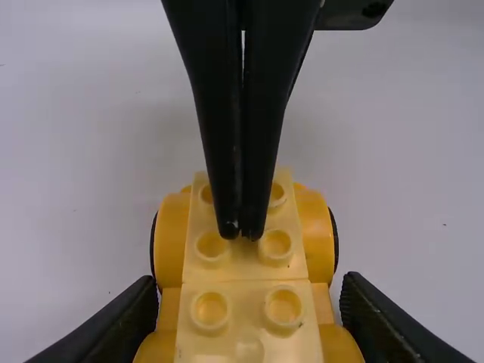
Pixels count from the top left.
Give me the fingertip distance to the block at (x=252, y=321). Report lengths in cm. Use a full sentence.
The block at (x=252, y=321) lies roughly 3.4 centimetres from the fingertips.

